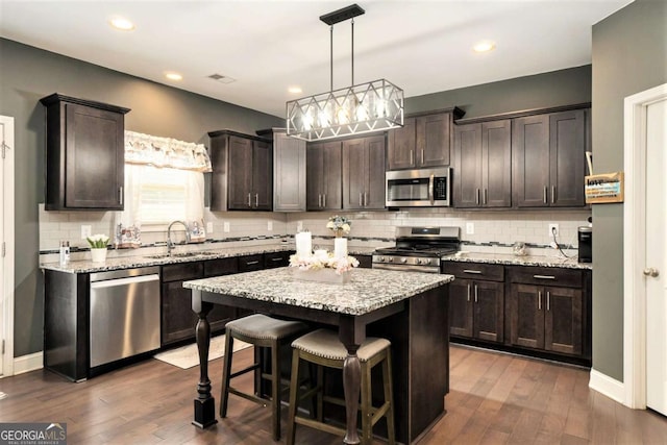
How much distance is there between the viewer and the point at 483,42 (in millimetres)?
3529

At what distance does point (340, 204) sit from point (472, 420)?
10.8 feet

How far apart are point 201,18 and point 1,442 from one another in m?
3.06

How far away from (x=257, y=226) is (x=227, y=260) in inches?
54.5

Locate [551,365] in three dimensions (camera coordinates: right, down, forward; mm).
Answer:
(1970, 1288, 3748)

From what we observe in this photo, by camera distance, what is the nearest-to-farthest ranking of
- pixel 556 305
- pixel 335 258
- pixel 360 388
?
1. pixel 360 388
2. pixel 335 258
3. pixel 556 305

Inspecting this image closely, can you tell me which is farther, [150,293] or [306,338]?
[150,293]

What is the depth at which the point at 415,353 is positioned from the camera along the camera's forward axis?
243 centimetres

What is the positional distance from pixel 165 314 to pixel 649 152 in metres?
4.20

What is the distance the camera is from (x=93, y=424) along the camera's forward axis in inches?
104

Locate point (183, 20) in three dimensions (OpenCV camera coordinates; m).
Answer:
(-1.14, -1.54, 3.16)

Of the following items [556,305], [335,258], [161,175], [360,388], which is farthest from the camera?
[161,175]

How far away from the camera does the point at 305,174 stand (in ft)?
19.0

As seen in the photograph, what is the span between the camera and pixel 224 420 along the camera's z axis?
8.91 ft

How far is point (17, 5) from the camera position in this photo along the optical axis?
294cm

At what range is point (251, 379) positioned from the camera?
3408 millimetres

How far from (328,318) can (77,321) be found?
7.92 feet

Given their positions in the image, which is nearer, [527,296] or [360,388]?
[360,388]

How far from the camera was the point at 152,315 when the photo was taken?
389cm

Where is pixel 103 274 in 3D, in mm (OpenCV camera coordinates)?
(-1932, 438, 3492)

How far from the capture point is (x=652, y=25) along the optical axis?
2752 millimetres

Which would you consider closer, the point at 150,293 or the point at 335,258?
the point at 335,258

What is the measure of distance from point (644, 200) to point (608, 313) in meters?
0.87
